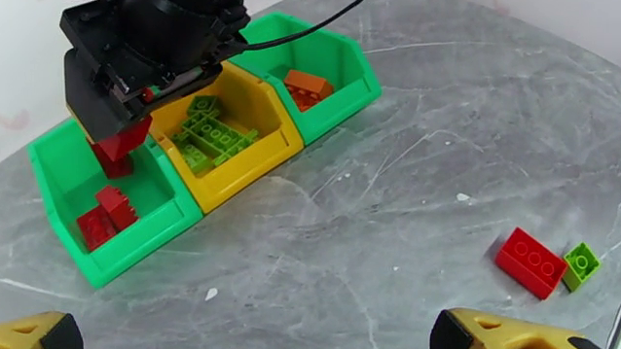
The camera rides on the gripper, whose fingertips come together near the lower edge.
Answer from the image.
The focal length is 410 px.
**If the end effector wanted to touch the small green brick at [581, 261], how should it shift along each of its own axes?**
It's 11.1 in to the right, 5.0 in down and 4.6 in forward in the gripper's frame.

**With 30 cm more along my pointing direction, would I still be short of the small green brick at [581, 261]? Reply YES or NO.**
NO

